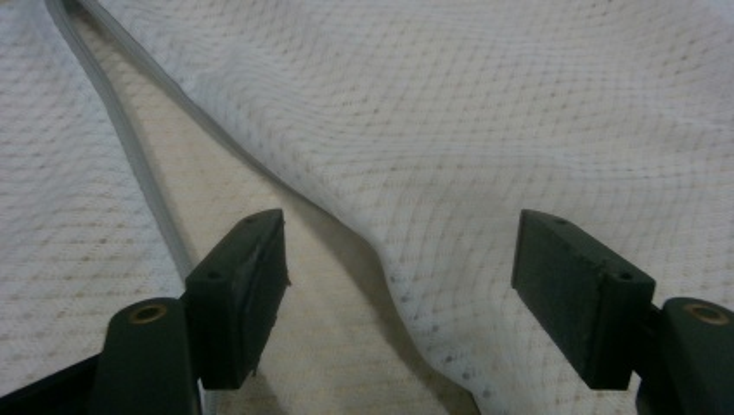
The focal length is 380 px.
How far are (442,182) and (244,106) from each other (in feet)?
0.27

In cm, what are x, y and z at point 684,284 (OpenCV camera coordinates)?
(11.5, 2.8, 13.5)

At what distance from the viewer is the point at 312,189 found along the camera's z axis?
136mm

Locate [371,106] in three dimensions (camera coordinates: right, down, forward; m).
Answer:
(0.002, -0.042, 0.156)

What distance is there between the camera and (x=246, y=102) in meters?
0.15

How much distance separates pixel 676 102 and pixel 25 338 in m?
0.26

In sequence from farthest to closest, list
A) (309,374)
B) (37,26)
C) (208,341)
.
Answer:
(37,26), (309,374), (208,341)

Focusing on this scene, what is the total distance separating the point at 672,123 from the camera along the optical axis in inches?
6.20

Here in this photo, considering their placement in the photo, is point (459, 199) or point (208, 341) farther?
point (459, 199)

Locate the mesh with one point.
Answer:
(407,260)

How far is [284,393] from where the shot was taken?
11.7 cm

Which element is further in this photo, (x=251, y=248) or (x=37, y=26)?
(x=37, y=26)

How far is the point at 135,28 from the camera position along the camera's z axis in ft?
0.53

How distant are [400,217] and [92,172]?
0.12m

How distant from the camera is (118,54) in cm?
16.1

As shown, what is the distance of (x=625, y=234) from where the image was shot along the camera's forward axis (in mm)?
141

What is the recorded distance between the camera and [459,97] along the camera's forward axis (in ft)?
0.52

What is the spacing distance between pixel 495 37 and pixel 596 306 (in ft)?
0.47
